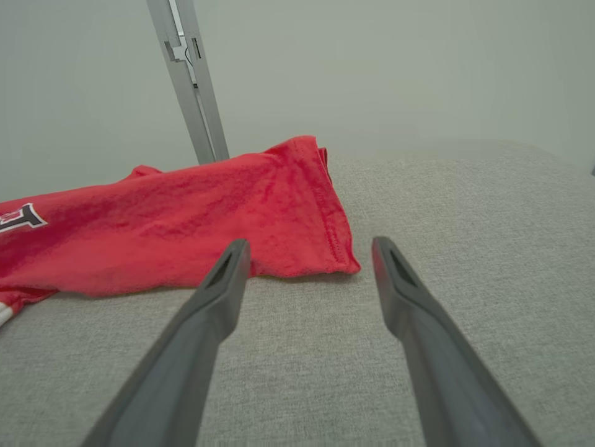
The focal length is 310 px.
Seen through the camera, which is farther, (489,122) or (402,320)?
(489,122)

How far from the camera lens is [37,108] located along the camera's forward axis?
25.11 inches

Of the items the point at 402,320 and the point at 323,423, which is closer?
the point at 402,320

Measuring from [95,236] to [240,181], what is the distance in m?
0.119

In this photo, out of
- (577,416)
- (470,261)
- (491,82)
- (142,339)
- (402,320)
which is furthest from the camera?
(491,82)

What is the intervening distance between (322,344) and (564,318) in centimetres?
15.0

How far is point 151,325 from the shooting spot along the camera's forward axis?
0.203 meters

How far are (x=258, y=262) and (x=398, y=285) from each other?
145 mm

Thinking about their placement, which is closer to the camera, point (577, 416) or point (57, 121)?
point (577, 416)

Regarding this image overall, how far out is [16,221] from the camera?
0.733 feet

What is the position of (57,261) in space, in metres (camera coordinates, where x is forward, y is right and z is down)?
(0.225, -0.178, 0.028)

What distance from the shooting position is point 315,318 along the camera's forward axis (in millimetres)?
197

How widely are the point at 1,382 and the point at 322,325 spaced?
0.200 meters

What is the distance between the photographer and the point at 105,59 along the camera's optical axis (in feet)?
1.937

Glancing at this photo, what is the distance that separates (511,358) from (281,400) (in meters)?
0.129

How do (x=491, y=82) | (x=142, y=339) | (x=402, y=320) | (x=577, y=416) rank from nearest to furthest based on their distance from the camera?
(x=402, y=320)
(x=577, y=416)
(x=142, y=339)
(x=491, y=82)

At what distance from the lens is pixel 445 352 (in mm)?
66

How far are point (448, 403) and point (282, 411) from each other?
122 millimetres

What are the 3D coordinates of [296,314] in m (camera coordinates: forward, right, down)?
(0.201, 0.000, 0.059)

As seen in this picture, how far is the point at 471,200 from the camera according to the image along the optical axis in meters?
0.289

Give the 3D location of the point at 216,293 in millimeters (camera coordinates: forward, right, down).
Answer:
(83, -22, 19)

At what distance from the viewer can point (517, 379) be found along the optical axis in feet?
0.522

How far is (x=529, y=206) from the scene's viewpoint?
0.277 metres
